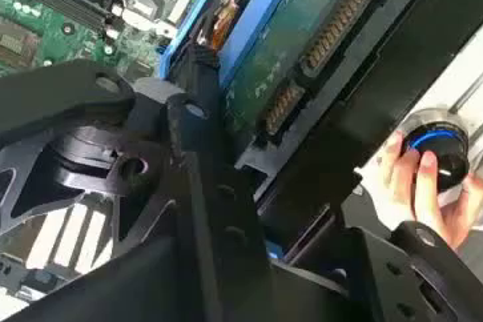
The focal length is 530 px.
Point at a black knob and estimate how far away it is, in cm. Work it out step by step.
Position in the image: (445, 137)
Edges: (420, 125), (465, 175)
Size in the image = sqrt((465 - 420)^2 + (175 - 125)^2) = 67 px
Physical size ≈ 6.1 cm
Depth = focal length * physical size / size in the image = 530 * 6.1 / 67 = 48.3 cm
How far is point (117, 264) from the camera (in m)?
0.074
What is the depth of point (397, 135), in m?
0.504
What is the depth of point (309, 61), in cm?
10.8
